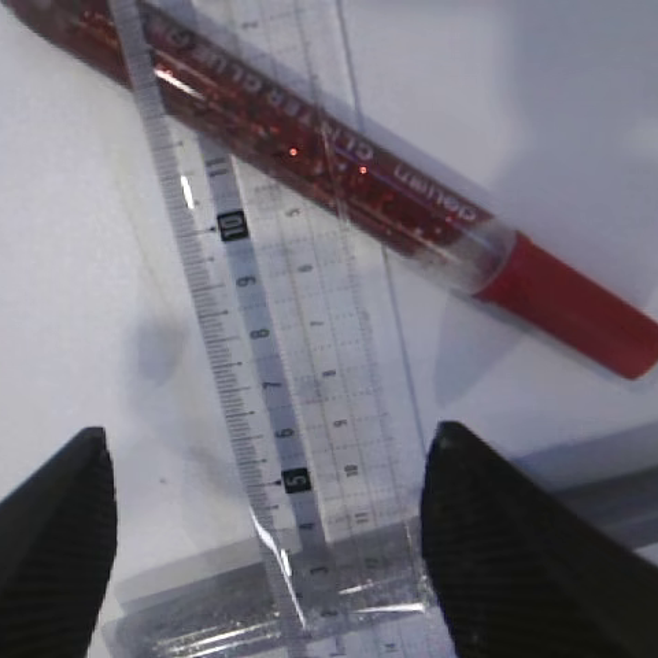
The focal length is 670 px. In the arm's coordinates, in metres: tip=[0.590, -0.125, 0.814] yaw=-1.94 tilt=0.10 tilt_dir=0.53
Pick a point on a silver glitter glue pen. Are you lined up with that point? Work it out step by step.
Silver glitter glue pen: at (244, 603)
Spot straight below the gripper: (268, 428)
Offset right in the image: about -0.005 m
Offset up in the image: about -0.043 m
Image right, in the arm's axes = (cos(yaw), sin(yaw)) = (cos(-1.94), sin(-1.94)) = (-0.361, -0.933)
Image up, in the arm's axes = (-sin(yaw), cos(yaw)) = (0.933, -0.361)
Move = offset right * image right + offset up * image up = -0.005 * (-0.361, -0.933) + (-0.043) * (0.933, -0.361) = (-0.038, 0.020) m
Target = tip + move = (0.590, -0.125) + (-0.038, 0.020) = (0.552, -0.105) m
Length of the move = sqrt((-0.038)^2 + 0.020^2) = 0.043 m
Lined up (within 0.02 m)? 0.043 >= 0.02, so no
